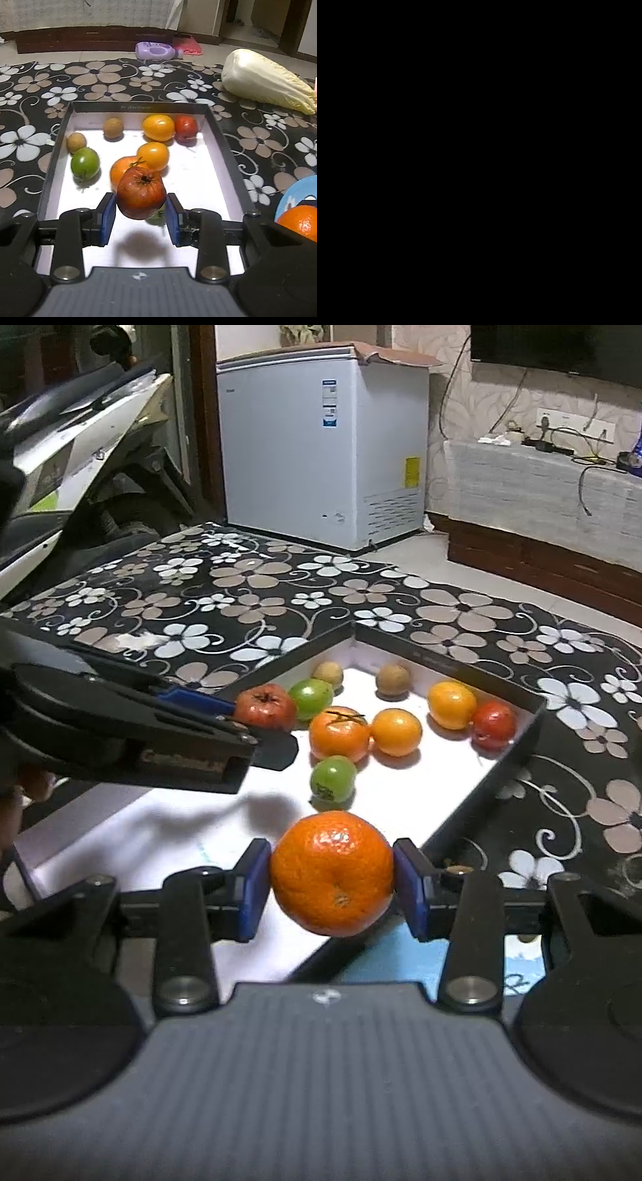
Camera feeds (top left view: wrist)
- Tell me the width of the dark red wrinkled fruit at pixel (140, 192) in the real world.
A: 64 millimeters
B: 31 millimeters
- B
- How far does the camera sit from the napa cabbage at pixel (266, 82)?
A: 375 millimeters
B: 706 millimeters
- A
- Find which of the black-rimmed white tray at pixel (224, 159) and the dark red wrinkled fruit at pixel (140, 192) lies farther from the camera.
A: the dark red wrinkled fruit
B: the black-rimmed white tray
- B
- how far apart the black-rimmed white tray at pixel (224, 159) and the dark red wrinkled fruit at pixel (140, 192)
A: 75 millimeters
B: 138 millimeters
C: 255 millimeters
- B
